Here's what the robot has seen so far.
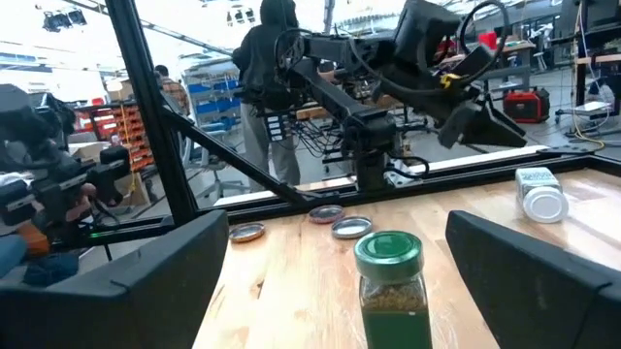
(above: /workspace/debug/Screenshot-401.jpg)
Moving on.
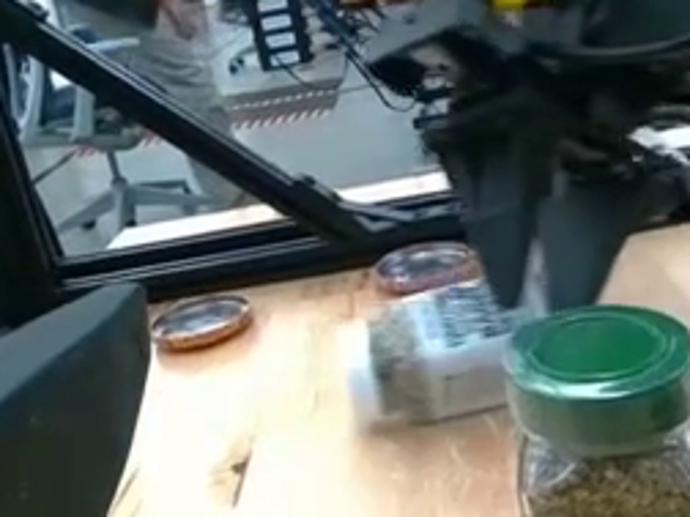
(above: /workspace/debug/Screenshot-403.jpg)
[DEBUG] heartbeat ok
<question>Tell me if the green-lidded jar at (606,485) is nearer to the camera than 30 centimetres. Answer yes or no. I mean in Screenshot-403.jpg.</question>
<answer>yes</answer>
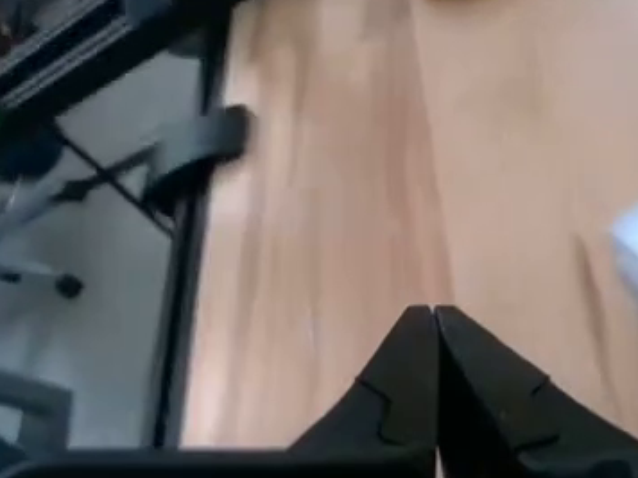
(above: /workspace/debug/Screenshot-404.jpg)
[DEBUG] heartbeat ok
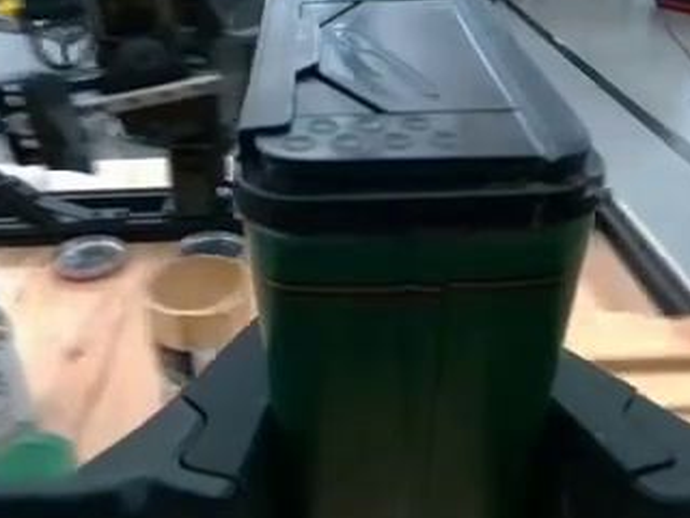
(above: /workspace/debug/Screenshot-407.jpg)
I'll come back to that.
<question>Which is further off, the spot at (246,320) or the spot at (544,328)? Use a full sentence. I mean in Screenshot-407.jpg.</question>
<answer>Out of the spot at (246,320) and the spot at (544,328), the one further from the camera is the spot at (246,320).</answer>
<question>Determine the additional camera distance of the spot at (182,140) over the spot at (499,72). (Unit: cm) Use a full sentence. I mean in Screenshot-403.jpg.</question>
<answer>The distance from the camera to the spot at (182,140) minus the distance to the spot at (499,72) comes out to 23 centimetres.</answer>
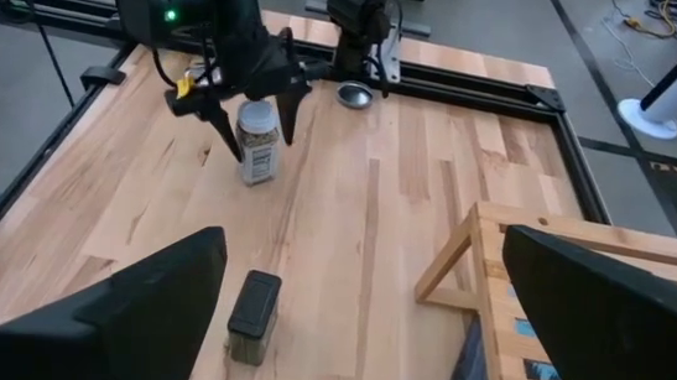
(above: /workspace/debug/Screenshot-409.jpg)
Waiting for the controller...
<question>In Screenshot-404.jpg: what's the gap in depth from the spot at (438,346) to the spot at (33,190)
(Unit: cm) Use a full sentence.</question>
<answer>Seen from the camera, the spot at (33,190) lies further off than the spot at (438,346) by about 207 centimetres.</answer>
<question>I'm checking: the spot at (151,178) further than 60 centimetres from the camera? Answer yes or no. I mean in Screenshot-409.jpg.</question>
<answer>no</answer>
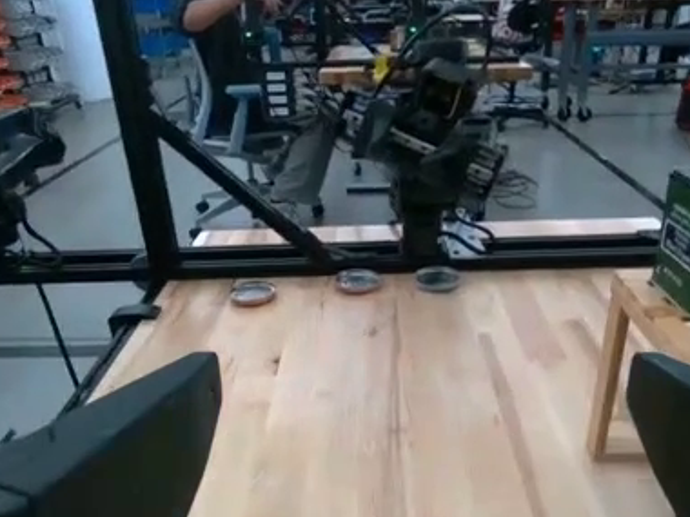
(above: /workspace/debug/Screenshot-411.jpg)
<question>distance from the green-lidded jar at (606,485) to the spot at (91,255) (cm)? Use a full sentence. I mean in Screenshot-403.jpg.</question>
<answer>Measured point to point, the green-lidded jar at (606,485) and the spot at (91,255) are 52 centimetres apart.</answer>
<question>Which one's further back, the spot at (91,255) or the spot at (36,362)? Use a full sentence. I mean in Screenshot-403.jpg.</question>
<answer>Of the spot at (91,255) and the spot at (36,362), the one with the larger depth is the spot at (91,255).</answer>
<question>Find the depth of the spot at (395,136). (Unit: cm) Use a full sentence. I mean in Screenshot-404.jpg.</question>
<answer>Relative to the camera, the spot at (395,136) sits at a depth of 19 centimetres.</answer>
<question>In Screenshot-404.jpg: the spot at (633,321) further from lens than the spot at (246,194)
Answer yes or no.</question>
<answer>no</answer>
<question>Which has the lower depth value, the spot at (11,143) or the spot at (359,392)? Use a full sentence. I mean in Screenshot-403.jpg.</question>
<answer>Comparing the spot at (11,143) with the spot at (359,392), the nearer to the camera is the spot at (359,392).</answer>
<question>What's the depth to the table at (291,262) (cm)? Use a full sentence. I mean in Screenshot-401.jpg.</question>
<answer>The estimated depth of the table at (291,262) from the camera is 42 centimetres.</answer>
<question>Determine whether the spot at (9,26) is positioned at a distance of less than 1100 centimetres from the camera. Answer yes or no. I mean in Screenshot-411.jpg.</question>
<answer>yes</answer>
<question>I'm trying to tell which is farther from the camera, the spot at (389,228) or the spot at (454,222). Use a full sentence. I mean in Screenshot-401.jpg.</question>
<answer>Of the spot at (389,228) and the spot at (454,222), the more remote from the camera is the spot at (389,228).</answer>
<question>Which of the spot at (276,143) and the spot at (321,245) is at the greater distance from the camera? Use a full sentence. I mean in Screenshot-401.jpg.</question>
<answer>Of the spot at (276,143) and the spot at (321,245), the one farther from the camera is the spot at (276,143).</answer>
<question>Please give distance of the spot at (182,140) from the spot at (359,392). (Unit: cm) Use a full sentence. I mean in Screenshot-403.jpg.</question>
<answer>From the spot at (182,140) to the spot at (359,392) it is 23 centimetres.</answer>
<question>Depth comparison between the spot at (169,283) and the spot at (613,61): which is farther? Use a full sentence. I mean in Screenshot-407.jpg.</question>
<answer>When the spot at (169,283) and the spot at (613,61) are compared by camera distance, the farther is the spot at (613,61).</answer>
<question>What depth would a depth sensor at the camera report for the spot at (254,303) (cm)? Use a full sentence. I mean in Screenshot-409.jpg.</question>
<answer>Along the camera's viewing axis, the spot at (254,303) is 34 centimetres out.</answer>
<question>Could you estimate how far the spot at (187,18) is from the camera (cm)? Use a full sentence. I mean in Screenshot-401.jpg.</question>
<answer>From where the picture was taken, the spot at (187,18) is about 423 centimetres away.</answer>
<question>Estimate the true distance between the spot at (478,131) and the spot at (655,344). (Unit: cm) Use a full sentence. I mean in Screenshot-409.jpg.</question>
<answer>The straight-line distance between the spot at (478,131) and the spot at (655,344) is 63 centimetres.</answer>
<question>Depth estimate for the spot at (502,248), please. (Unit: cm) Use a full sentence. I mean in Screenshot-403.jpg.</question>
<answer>Measured from the camera, the spot at (502,248) is 34 centimetres away.</answer>
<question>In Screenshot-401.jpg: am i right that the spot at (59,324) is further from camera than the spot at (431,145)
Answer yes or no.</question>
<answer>no</answer>
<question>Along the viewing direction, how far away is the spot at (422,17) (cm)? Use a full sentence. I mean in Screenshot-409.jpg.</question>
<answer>The spot at (422,17) lies at roughly 234 centimetres from the camera.</answer>
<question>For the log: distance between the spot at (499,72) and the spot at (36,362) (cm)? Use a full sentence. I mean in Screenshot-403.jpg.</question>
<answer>From the spot at (499,72) to the spot at (36,362) it is 27 centimetres.</answer>
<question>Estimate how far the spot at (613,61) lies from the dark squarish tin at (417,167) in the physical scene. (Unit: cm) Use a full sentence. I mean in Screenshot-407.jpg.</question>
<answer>The spot at (613,61) lies at a distance from the dark squarish tin at (417,167) of about 368 centimetres.</answer>
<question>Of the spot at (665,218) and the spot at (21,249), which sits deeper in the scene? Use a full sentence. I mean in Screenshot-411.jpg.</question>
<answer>Ranking the spot at (665,218) and the spot at (21,249) by depth, the farther comes out as the spot at (21,249).</answer>
